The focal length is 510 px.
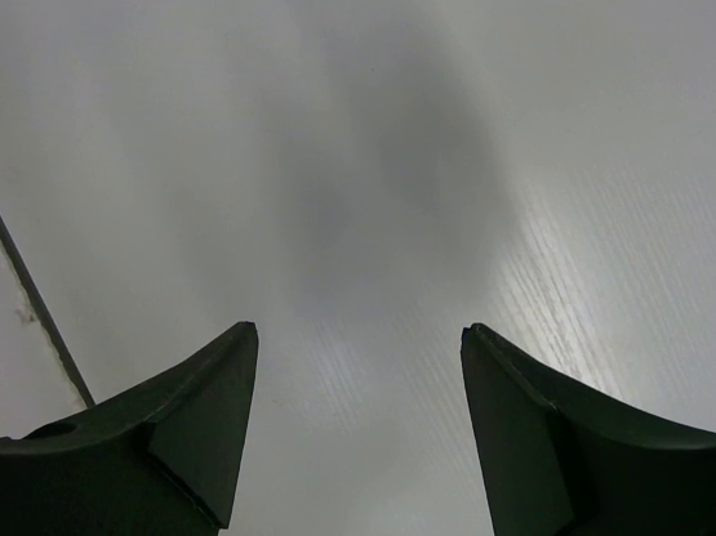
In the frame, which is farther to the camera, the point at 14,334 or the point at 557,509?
the point at 14,334

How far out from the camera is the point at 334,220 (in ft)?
0.982

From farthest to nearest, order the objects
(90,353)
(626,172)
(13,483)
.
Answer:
(90,353)
(626,172)
(13,483)

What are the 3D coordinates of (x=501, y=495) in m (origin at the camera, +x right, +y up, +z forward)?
(0.032, -0.051, 0.113)

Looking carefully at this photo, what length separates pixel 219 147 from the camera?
30.8 centimetres

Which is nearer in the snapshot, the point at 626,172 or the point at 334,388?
the point at 626,172

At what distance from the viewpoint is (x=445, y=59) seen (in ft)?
0.898

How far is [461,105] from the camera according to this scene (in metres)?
0.275

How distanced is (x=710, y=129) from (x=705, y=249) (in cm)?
6.2

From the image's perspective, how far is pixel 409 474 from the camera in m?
0.312

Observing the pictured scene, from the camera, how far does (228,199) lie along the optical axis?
0.312 metres

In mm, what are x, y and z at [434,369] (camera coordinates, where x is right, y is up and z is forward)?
(45, -60, 299)

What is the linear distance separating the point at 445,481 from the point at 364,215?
0.168 meters

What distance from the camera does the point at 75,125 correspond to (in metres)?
0.327

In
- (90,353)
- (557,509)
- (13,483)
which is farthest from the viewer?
(90,353)

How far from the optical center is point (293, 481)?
329 millimetres

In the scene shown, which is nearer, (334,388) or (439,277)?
(439,277)

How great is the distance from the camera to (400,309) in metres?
0.298

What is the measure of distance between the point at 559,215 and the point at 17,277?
13.86 inches

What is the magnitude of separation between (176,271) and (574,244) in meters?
0.240

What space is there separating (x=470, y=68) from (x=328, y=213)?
0.369 feet

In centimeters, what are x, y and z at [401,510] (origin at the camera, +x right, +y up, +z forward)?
(2.7, -15.1, 31.6)

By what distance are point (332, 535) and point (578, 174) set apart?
268mm
